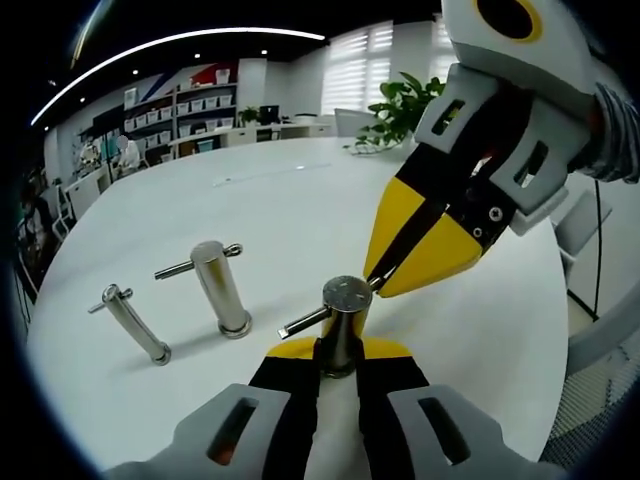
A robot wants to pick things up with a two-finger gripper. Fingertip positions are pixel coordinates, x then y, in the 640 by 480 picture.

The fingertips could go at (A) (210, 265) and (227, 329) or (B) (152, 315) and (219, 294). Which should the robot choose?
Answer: A

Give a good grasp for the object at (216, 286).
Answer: [[165, 315], [257, 275]]

